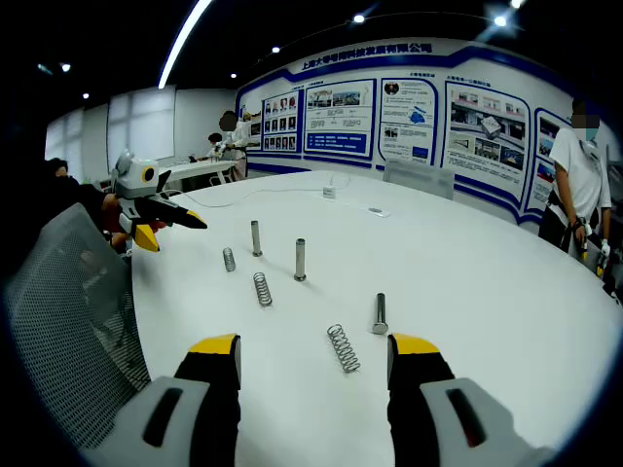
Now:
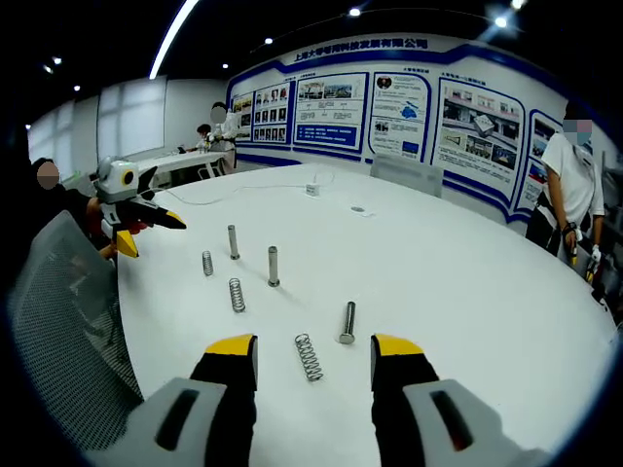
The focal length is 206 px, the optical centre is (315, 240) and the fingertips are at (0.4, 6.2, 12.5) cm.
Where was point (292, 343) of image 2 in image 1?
[324, 335]
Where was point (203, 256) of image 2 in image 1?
[224, 252]
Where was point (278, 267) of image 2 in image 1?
[305, 261]
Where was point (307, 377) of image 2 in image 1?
[342, 368]
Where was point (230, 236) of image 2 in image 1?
[253, 232]
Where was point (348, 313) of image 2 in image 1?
[379, 304]
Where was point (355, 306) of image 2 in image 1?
[384, 297]
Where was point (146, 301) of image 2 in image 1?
[163, 295]
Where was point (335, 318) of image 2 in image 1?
[365, 310]
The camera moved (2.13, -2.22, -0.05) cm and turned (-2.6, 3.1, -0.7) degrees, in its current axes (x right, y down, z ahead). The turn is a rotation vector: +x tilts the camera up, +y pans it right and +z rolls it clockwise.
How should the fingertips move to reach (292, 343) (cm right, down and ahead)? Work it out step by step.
In image 1: (324, 335)
Lens distortion: too large to triangulate
Depth by eye: about 19.9 cm
Right of the camera: about -2.5 cm
Down from the camera: about 11.1 cm
Offset = (right, down, depth) - fingertips = (-2.5, 11.1, 19.9) - (0.4, 6.2, 12.5) = (-2.9, 4.9, 7.4) cm
Would the fingertips close on that exact spot? no
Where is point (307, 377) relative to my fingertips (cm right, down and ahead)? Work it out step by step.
In image 1: (342, 368)
Lens distortion: too large to triangulate
Depth by eye: about 16.5 cm
Right of the camera: about -0.8 cm
Down from the camera: about 13.1 cm
Offset = (right, down, depth) - fingertips = (-0.8, 13.1, 16.5) - (0.4, 6.2, 12.5) = (-1.2, 6.9, 4.0) cm
Would the fingertips close on that exact spot? no
